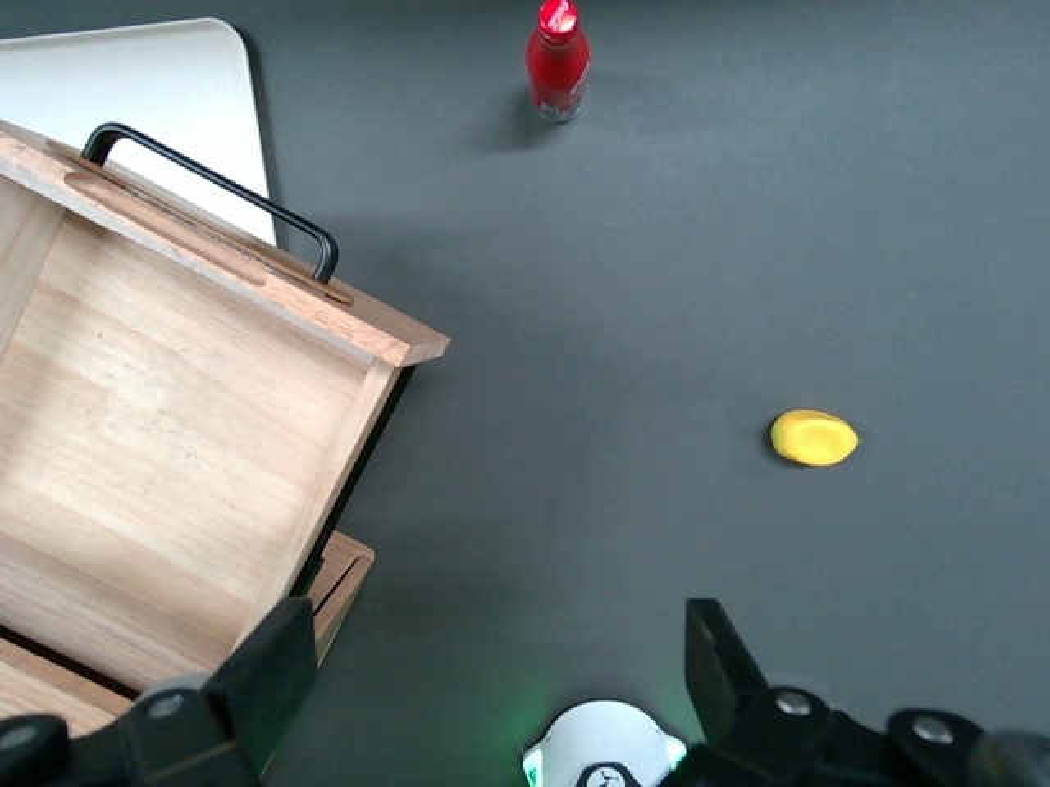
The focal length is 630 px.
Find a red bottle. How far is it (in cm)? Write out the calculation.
Position in the image: (558, 66)
Opposite edges: (525, 61), (589, 61)
Span in pixels = 589 - 525 = 64 px
Physical span ≈ 5.2 cm
Depth = focal length · physical span / span in pixels = 630 · 5.2 / 64 = 51.2 cm
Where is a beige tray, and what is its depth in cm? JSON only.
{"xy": [148, 97], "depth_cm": 63.4}
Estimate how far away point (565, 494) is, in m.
0.691
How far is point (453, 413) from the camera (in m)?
0.679
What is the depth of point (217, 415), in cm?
47.1
